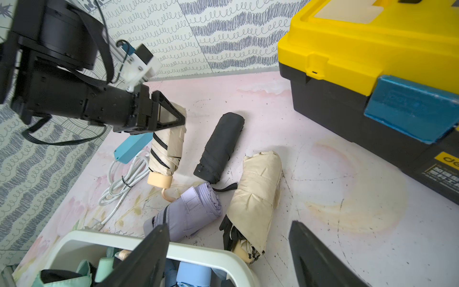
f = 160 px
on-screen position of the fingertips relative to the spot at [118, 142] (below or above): Below.
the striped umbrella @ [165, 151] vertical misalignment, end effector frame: Down: 6.9 cm.
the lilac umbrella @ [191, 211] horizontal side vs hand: Left.
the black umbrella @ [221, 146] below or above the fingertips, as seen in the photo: Above.
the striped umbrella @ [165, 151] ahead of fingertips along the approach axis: 20.6 cm.
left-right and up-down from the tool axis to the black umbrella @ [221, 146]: Left: 1.6 cm, down: 7.5 cm.
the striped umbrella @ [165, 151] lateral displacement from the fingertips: Left: 12.2 cm.
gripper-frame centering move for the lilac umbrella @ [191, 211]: Left: 6.8 cm, down: 15.2 cm.
